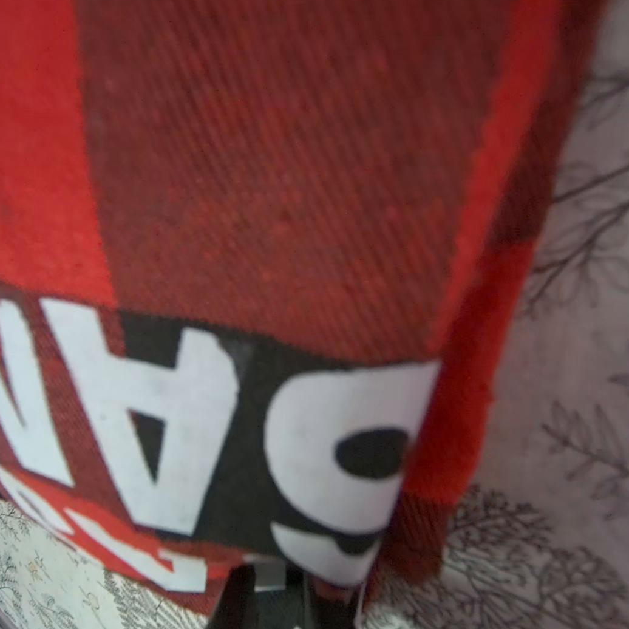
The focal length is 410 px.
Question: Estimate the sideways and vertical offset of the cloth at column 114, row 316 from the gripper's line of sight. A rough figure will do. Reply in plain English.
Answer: Jog 2 cm left and 6 cm up.

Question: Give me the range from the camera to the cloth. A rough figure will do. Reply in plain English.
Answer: Around 6 cm.

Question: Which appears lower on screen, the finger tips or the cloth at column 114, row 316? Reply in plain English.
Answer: The finger tips are lower in the camera image.

